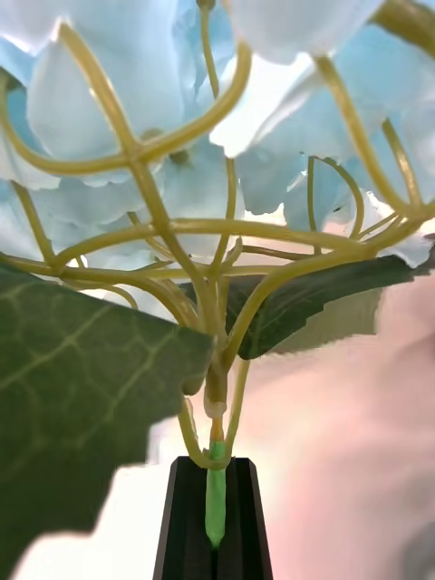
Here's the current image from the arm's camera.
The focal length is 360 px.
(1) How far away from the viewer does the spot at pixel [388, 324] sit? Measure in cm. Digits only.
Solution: 19.8
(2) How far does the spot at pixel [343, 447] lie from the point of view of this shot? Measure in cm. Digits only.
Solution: 19.2
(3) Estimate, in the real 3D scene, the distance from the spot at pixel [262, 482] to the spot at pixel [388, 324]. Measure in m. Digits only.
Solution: 0.111
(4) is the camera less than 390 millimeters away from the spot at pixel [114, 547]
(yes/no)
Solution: Yes
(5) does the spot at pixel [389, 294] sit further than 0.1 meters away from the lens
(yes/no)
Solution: Yes
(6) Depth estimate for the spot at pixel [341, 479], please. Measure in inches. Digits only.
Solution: 7.5
